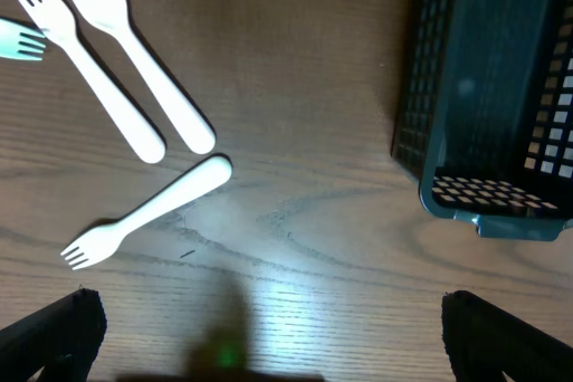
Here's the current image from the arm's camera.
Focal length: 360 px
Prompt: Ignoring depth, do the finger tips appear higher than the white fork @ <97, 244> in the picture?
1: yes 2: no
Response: 2

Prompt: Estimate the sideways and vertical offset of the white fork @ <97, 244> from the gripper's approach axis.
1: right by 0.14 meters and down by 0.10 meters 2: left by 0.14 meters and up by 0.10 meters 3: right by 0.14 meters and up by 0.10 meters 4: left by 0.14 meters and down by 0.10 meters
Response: 4

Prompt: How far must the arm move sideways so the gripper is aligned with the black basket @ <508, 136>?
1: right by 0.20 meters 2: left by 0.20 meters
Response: 1

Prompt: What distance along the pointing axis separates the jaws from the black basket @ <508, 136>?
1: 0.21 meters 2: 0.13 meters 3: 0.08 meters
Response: 1

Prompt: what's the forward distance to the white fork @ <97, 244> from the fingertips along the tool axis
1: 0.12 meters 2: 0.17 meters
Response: 2

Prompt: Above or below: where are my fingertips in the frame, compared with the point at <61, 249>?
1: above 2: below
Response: 2

